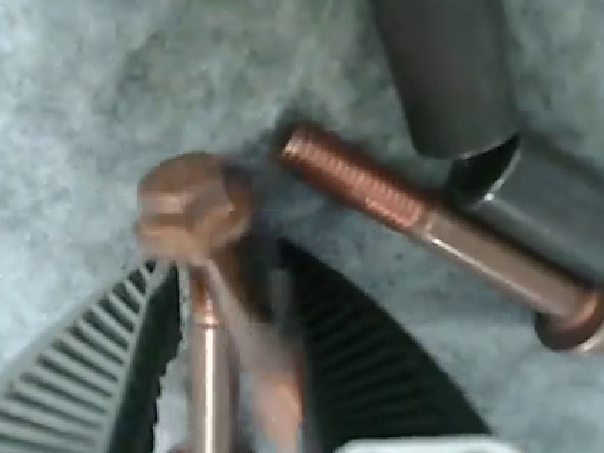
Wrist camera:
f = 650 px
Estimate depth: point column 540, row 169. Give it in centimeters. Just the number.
10.9
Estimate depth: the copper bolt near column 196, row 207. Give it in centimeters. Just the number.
10.1
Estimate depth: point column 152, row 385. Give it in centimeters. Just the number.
10.7
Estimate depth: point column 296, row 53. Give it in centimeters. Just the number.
11.1
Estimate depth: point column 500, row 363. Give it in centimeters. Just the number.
14.1
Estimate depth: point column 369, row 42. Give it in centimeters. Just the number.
11.2
